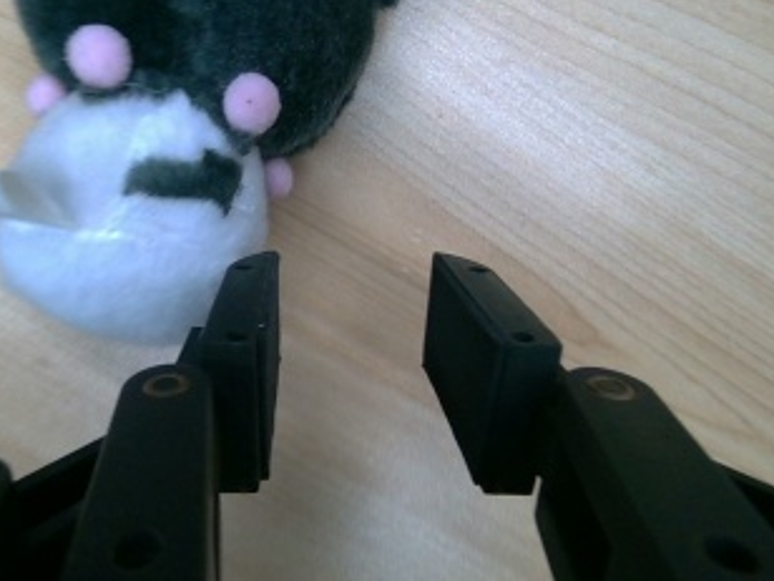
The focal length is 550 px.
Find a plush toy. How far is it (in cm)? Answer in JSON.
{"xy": [204, 69], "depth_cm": 9.7}
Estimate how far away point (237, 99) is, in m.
0.095
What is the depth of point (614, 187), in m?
0.145
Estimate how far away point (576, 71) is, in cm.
14.3
